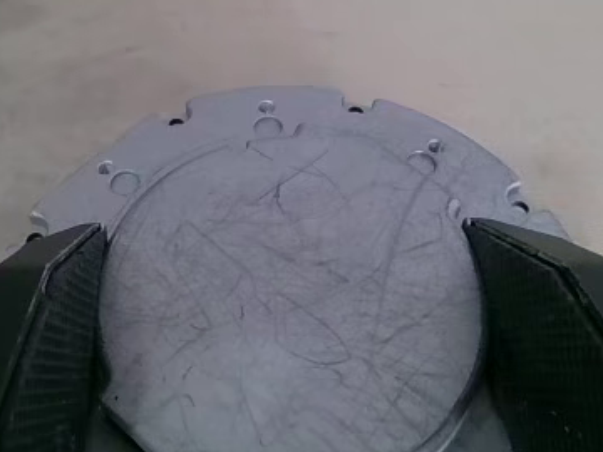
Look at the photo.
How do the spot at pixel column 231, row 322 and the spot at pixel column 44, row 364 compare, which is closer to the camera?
The spot at pixel column 44, row 364.

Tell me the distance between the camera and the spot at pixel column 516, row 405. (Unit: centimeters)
~8.7 cm.

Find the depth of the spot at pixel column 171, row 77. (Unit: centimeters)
~17.8 cm.

